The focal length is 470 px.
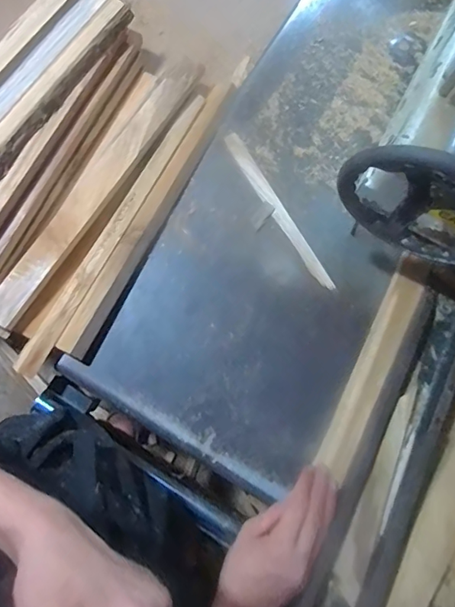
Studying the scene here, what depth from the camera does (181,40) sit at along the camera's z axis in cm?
77.5

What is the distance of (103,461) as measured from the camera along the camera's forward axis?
577mm

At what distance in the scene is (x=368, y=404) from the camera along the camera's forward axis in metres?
0.625

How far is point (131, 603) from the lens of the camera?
12.84 inches

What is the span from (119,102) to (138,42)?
105 mm

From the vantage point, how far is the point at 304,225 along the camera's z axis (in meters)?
0.717

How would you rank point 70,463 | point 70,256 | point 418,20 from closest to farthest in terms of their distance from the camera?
point 70,463 < point 70,256 < point 418,20

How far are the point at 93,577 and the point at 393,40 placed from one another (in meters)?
0.849

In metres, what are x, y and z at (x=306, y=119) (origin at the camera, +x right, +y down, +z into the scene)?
(0.129, -0.300, 0.721)

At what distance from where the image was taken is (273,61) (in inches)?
29.16

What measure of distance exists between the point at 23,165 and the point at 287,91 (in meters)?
0.428

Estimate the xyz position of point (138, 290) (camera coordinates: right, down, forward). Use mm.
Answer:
(-124, -23, 665)

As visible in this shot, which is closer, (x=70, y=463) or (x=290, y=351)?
(x=70, y=463)

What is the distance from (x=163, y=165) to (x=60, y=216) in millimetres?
164

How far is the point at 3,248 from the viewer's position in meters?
0.623

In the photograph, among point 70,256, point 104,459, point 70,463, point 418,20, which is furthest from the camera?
point 418,20

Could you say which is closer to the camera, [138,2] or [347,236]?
[347,236]

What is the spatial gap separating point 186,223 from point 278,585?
43.7 cm

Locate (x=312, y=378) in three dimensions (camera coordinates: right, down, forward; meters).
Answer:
(0.113, 0.093, 0.660)

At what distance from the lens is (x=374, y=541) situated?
59.0cm

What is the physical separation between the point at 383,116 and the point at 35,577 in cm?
71.8

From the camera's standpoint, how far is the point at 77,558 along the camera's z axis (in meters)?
0.335
